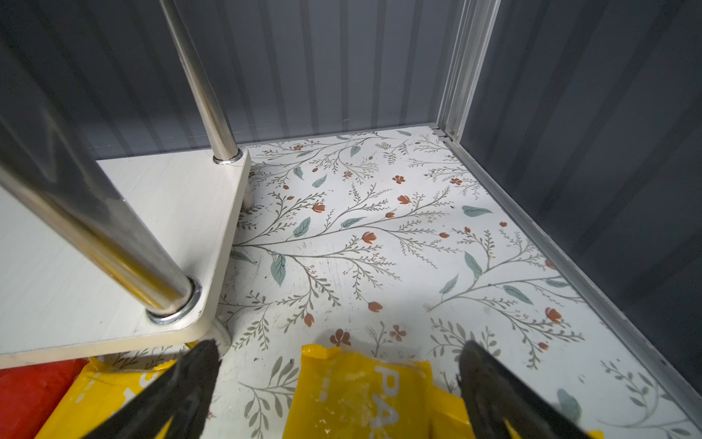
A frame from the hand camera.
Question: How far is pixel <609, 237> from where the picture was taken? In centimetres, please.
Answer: About 24.3 centimetres

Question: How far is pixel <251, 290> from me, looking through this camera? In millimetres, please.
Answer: About 227 millimetres

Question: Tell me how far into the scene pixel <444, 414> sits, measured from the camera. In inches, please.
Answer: About 6.1 inches

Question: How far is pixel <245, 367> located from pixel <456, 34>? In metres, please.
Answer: About 0.503 metres

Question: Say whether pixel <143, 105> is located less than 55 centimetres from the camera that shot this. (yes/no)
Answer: Yes

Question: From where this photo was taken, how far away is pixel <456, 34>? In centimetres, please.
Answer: About 39.4 centimetres

